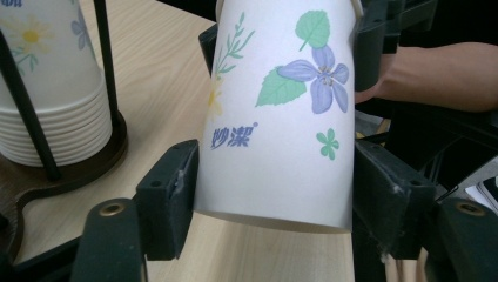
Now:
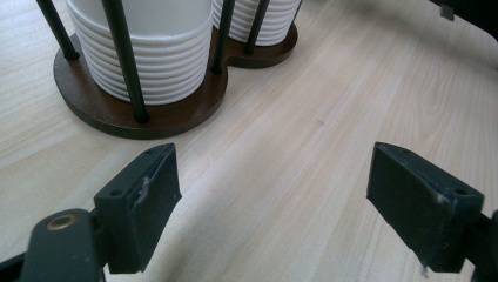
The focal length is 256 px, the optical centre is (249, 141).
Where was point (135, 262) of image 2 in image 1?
on the gripper
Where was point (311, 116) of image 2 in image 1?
hidden
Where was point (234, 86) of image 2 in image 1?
[39, 226]
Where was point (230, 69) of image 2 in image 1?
[35, 204]
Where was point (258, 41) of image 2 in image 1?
[67, 161]
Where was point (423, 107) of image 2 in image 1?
hidden
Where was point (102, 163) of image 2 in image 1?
out of view
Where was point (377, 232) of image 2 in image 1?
out of view
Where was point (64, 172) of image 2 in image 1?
out of view
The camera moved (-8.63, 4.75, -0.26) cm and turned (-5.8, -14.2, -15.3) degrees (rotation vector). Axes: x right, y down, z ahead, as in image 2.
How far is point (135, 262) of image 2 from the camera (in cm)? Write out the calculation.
Match in image 1: it moves with the camera, so can't triangulate
Depth by eye ≈ 6.8 cm
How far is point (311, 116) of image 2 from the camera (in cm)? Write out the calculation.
Match in image 1: hidden, so can't triangulate
Depth by eye ≈ 20.0 cm
